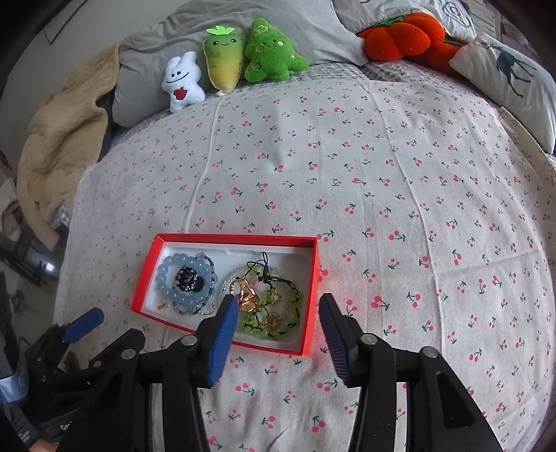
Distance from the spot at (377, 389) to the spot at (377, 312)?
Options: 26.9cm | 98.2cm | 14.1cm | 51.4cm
14.1cm
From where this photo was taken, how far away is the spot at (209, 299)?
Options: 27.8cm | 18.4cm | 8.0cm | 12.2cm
18.4cm
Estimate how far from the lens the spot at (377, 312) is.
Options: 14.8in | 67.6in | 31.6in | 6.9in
6.9in
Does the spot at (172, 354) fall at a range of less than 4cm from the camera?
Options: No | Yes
No
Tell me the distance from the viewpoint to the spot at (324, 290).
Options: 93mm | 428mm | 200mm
200mm
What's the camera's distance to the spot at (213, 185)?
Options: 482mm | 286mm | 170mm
286mm
